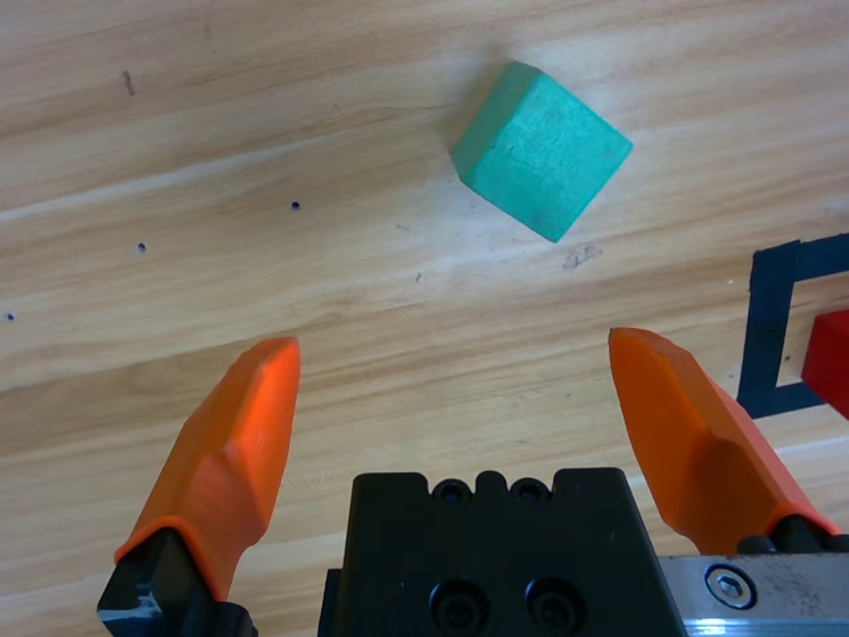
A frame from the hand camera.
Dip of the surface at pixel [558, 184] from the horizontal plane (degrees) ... 0
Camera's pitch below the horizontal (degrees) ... 60
